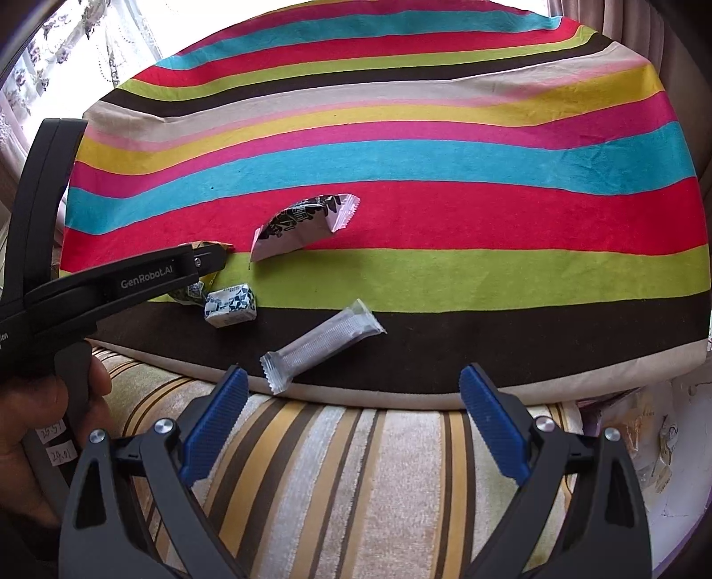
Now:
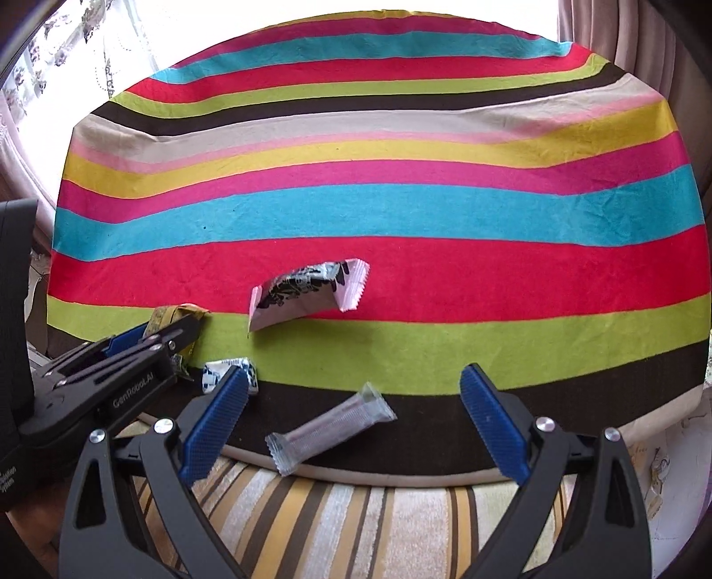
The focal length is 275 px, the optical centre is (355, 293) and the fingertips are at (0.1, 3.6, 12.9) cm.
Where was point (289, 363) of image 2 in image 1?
[285, 288]
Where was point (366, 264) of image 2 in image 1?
[356, 198]
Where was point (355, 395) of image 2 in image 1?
[345, 309]
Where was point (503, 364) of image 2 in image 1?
[491, 287]
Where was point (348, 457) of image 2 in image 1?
[339, 373]
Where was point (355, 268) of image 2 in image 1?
[346, 200]
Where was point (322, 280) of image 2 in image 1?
[315, 207]
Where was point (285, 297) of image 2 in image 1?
[283, 228]
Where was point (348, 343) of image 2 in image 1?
[340, 268]
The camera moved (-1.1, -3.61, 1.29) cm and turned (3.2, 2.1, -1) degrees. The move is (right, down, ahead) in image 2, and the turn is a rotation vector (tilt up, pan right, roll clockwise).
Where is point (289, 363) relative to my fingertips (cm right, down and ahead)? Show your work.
In image 1: (285, 288)
Lens distortion: small
With the camera's turn undone = (285, 288) rotated by (-3.2, -2.1, 1) degrees = (274, 302)
Parallax in y = 302 - 363 = -61 px
Pixels from centre = 302 - 293 = 9 px
Depth = (focal length * move down - pixels from centre * move ahead) / parallax = (275 * (-3.61) - 9 * 1.29) / (-61) = (-992.75 - 11.61) / (-61) = -1004.36 / (-61) = 16.5 cm
Right of the camera ≈ -4.1 cm
Down from the camera ≈ 4.4 cm
Offset = (right, down, depth) - fingertips = (-4.1, 4.4, 16.5) - (0.1, 3.6, 12.9) = (-4.2, 0.8, 3.6) cm
Is that point where the fingertips would close? no
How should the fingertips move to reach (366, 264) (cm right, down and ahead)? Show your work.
In image 1: (356, 198)
Lens distortion: too large to triangulate
Depth ≈ 16.5 cm
Right of the camera = (x - centre x) * depth / focal length = (366 - 355) * 16.5 / 275 = 0.7 cm
Down from the camera = (y - centre y) * depth / focal length = (264 - 293) * 16.5 / 275 = -1.7 cm
Offset = (right, down, depth) - fingertips = (0.7, -1.7, 16.5) - (0.1, 3.6, 12.9) = (0.6, -5.3, 3.6) cm
Is that point where the fingertips would close? no
